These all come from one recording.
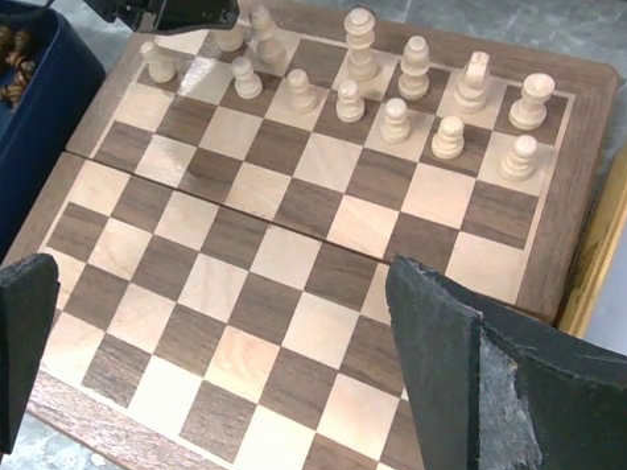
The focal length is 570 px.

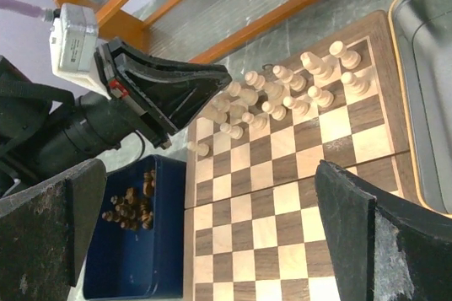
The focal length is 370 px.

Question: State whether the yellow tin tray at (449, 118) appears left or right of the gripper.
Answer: right

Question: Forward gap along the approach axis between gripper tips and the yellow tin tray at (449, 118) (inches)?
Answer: 4.4

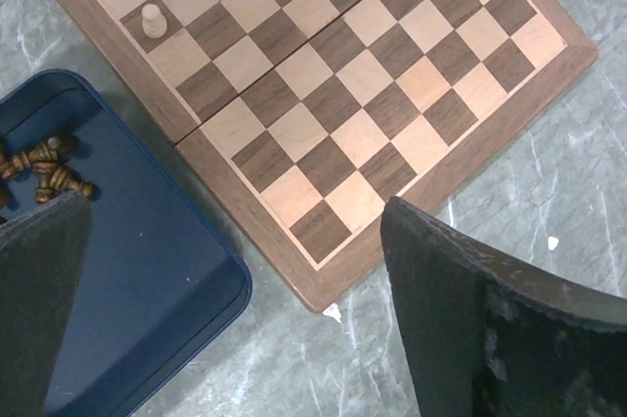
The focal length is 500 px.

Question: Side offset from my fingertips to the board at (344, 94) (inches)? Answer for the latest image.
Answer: right: 2.6

